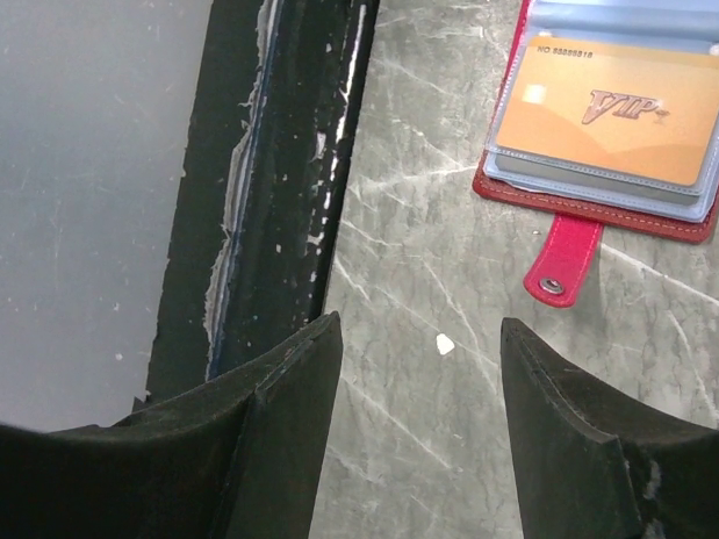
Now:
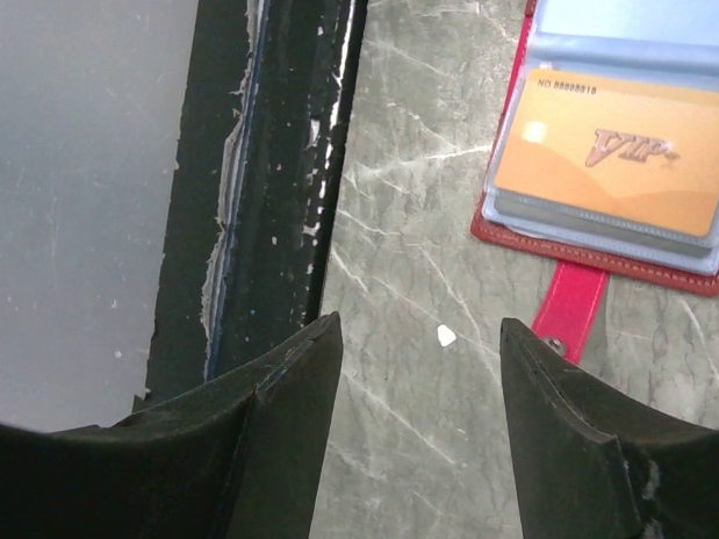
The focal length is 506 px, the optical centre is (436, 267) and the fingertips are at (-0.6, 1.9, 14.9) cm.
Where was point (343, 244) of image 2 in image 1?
[346, 254]
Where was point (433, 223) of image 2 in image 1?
[435, 236]
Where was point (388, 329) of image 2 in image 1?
[388, 337]
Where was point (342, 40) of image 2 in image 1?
[349, 57]
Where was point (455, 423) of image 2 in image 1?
[452, 429]
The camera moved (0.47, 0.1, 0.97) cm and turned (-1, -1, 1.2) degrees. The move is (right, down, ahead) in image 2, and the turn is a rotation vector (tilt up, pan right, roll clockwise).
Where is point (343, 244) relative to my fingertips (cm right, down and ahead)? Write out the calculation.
Match in image 1: (346, 254)
Lens distortion: small
Corrected for the turn = (346, 254) rotated by (1, 1, -1.2) degrees = (355, 247)
Disparity in x = 355 - 343 = 12 px
Pixels from centre = 355 - 436 = -81 px
Depth = (focal length · move right - pixels from centre · move ahead) / disparity = (506 · 0.47 - (-81) · 0.97) / 12 = (237.82 - (-78.57)) / 12 = 316.39 / 12 = 26.4 cm
Right of the camera = (x - centre x) · depth / focal length = (343 - 436) · 26.4 / 506 = -4.9 cm
Down from the camera = (y - centre y) · depth / focal length = (244 - 267) · 26.4 / 506 = -1.2 cm
From the fingertips = (right, down, depth) - fingertips = (-4.9, -1.2, 26.4) - (-0.6, 1.9, 14.9) = (-4.3, -3.1, 11.5) cm
Between the fingers? no
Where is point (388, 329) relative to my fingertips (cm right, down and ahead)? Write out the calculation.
Match in image 1: (388, 337)
Lens distortion: small, but the shift is too small to rely on once the turn is undone
Depth ≈ 25.0 cm
Right of the camera = (x - centre x) · depth / focal length = (388 - 436) · 25.0 / 506 = -2.4 cm
Down from the camera = (y - centre y) · depth / focal length = (329 - 267) · 25.0 / 506 = 3.1 cm
From the fingertips = (right, down, depth) - fingertips = (-2.4, 3.1, 25.0) - (-0.6, 1.9, 14.9) = (-1.8, 1.2, 10.1) cm
Between the fingers? no
